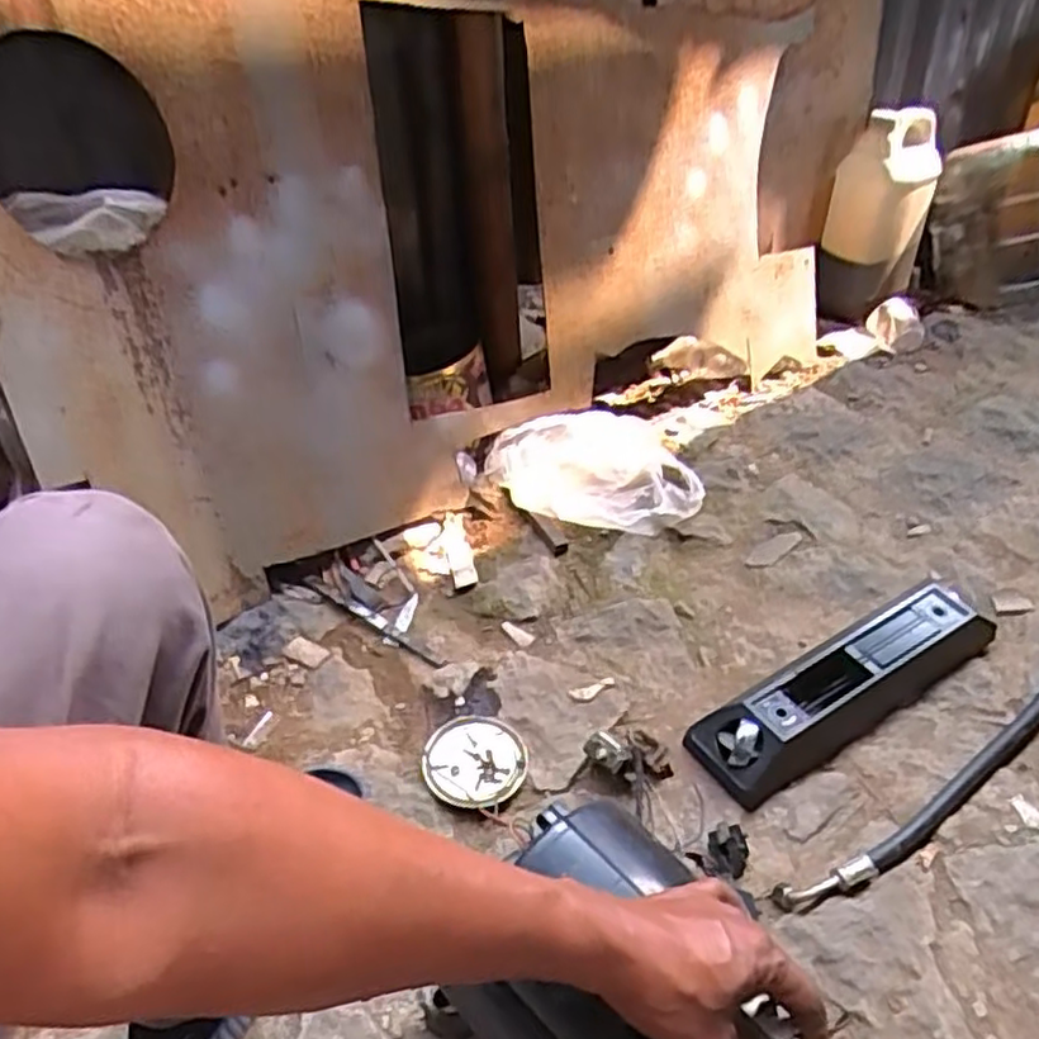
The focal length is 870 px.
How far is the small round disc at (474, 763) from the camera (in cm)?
90.0
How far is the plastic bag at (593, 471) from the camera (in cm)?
115.7
